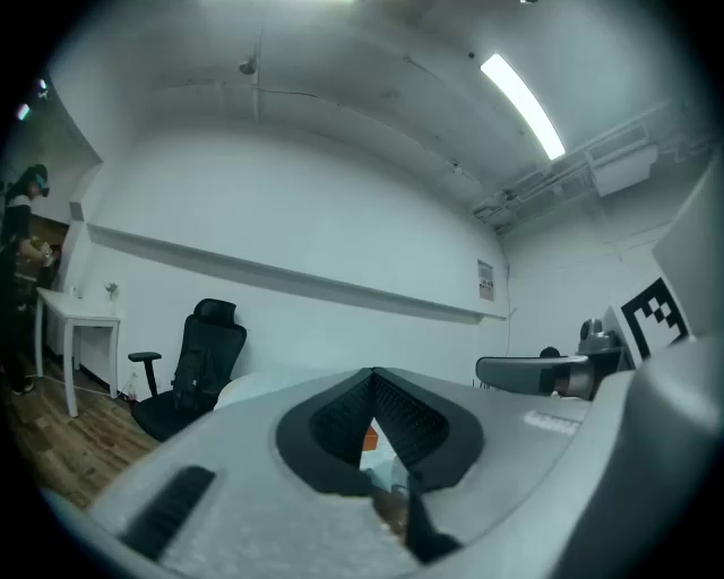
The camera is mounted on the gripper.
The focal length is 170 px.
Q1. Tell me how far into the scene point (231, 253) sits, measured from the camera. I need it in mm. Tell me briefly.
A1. Point (231, 253) has a depth from the camera of 1049 millimetres.

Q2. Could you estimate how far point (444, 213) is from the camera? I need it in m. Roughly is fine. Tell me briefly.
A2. Seen from the camera, point (444, 213) lies at a depth of 2.01 metres.

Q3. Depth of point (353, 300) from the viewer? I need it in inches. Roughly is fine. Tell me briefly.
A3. In this image, the depth of point (353, 300) is roughly 59 inches.

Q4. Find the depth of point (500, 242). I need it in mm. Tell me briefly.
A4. The depth of point (500, 242) is 2591 millimetres.

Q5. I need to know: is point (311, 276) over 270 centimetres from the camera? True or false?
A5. False

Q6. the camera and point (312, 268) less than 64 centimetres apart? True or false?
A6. False

